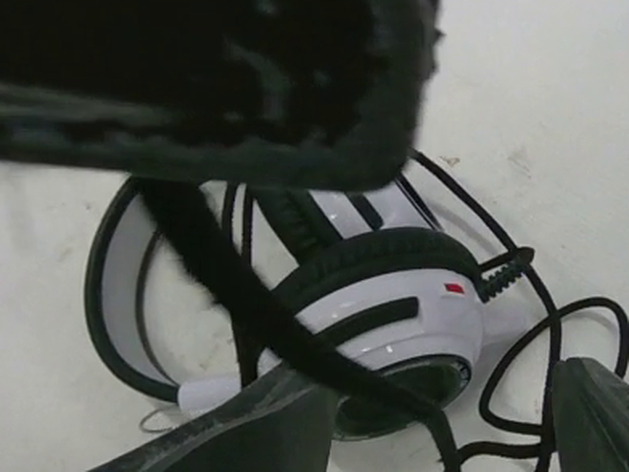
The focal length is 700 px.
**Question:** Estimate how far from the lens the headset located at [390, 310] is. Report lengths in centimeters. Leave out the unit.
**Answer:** 25.5

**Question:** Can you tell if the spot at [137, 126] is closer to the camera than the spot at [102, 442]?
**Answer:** Yes.

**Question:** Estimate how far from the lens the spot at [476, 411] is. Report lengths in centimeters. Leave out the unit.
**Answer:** 31.8

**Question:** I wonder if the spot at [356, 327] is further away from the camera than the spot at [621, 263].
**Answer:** No.

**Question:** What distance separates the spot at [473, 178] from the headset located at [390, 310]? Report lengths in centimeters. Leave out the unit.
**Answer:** 14.7

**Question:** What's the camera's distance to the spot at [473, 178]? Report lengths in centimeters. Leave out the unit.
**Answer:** 37.5

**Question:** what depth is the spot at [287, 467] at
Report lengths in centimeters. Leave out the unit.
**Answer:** 11.2

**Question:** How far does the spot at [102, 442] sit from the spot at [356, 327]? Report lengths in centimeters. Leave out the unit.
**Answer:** 18.3

